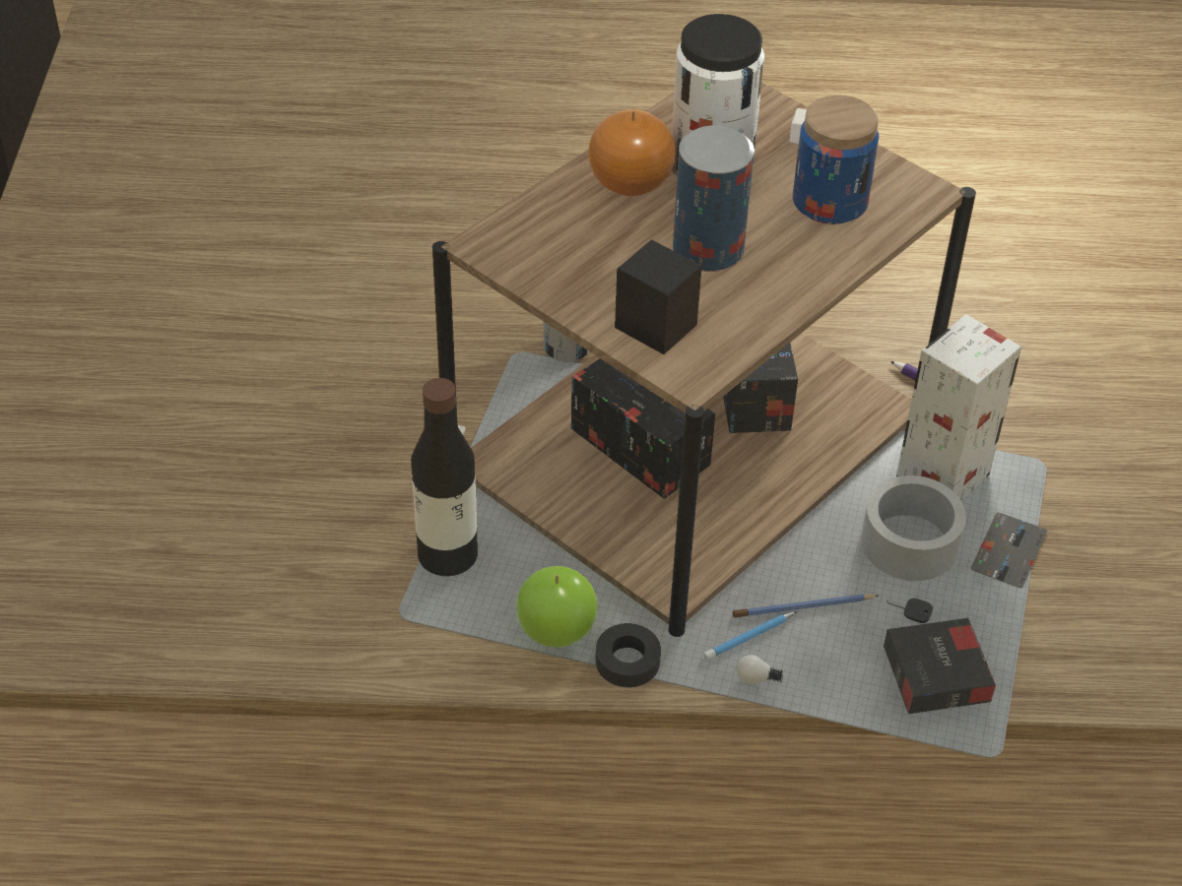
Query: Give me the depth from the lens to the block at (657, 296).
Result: about 1.64 metres
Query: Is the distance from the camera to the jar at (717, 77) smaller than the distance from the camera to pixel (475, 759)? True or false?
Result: true
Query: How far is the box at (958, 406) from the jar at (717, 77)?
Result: about 0.40 metres
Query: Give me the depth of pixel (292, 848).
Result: about 2.76 metres
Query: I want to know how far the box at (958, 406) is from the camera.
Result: about 1.87 metres
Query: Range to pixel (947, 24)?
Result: about 2.57 metres
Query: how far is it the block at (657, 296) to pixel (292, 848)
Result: about 1.41 metres
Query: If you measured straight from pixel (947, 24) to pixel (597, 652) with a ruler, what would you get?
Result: about 1.17 metres
